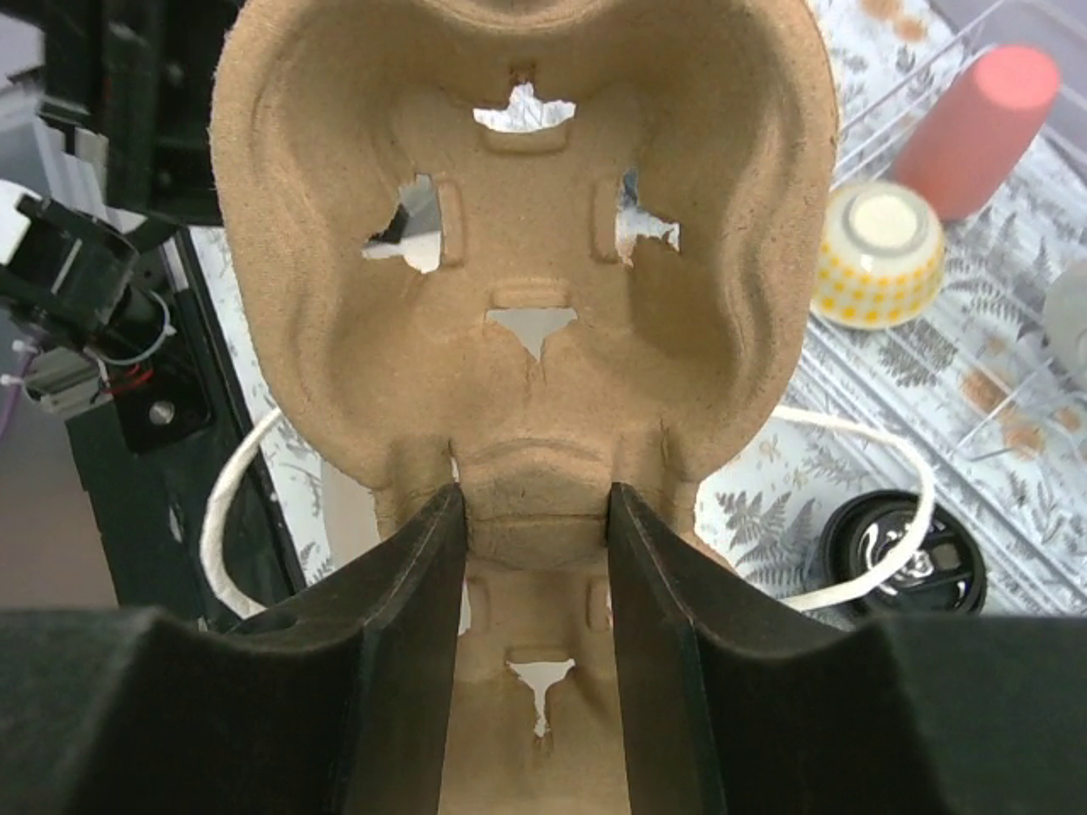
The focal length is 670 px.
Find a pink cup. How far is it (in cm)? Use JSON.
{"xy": [960, 153], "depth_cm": 46.4}
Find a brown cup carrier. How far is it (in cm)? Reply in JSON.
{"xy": [345, 101], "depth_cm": 11.8}
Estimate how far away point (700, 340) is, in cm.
13.6
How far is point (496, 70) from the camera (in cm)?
11.6
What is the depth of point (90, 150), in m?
0.18
